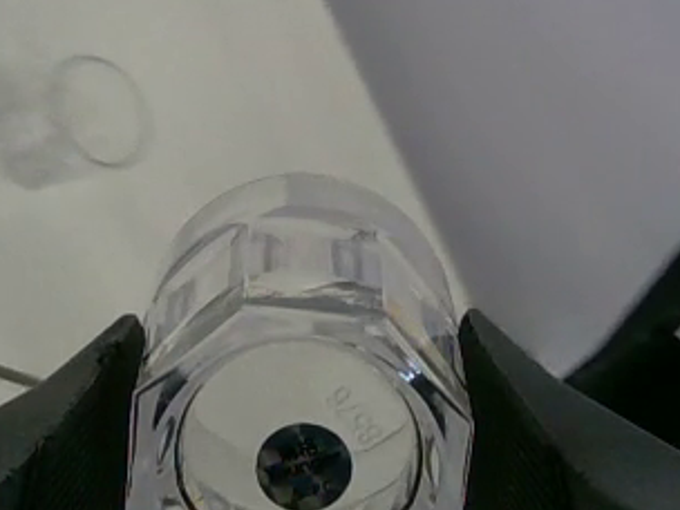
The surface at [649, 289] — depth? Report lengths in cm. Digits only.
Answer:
36.9
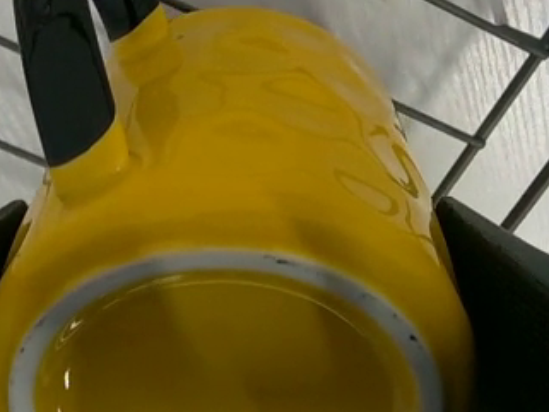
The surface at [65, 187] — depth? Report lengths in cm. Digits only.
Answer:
9.8
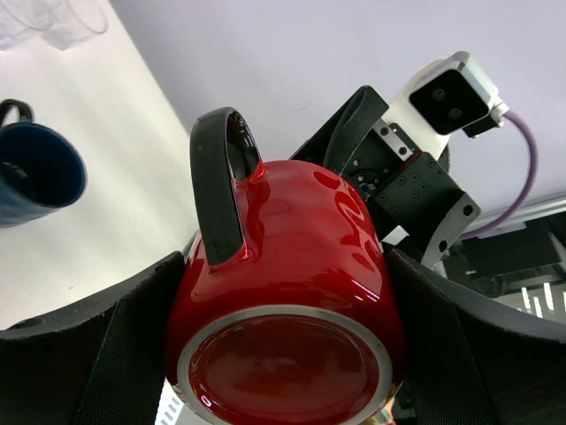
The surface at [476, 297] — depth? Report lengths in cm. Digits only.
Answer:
9.1
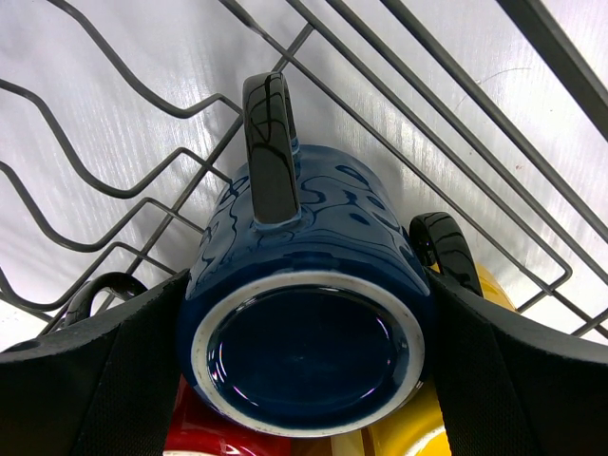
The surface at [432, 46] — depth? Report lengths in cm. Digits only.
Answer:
17.2
